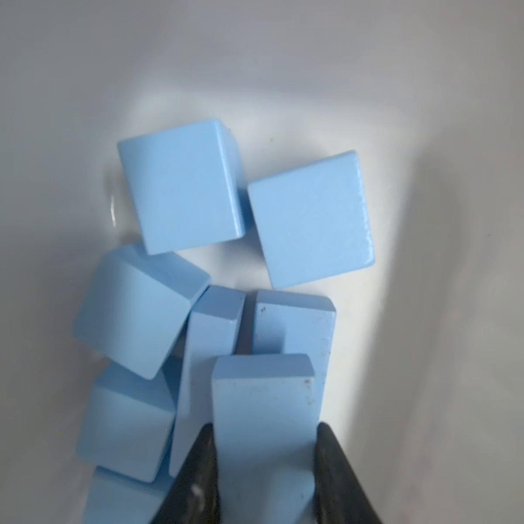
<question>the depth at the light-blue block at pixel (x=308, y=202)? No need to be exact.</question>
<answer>Approx. 8 cm</answer>
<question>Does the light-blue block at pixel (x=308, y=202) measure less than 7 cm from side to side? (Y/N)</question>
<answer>Y</answer>
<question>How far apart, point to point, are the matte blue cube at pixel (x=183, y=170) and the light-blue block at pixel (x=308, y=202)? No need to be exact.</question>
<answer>Approx. 3 cm</answer>
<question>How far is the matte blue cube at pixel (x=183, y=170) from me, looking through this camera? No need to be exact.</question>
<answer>Approx. 8 cm</answer>
